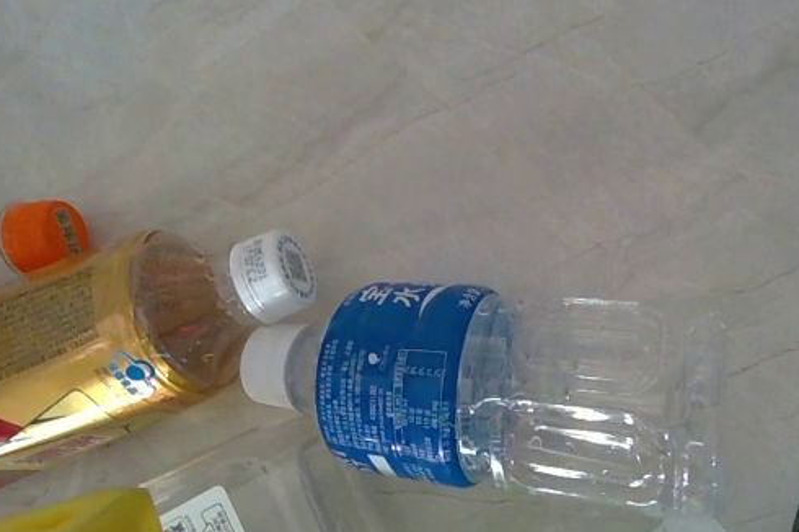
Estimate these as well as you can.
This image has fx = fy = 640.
Scanning the image column by column from left to right, which do you reach first, the orange cap located at (41, 234) or the blue-labelled bottle located at (444, 384)?
The orange cap.

With the photo rotated by one half turn, is the blue-labelled bottle located at (444, 384) to the left or right of the orange cap located at (41, 234)?
Left.

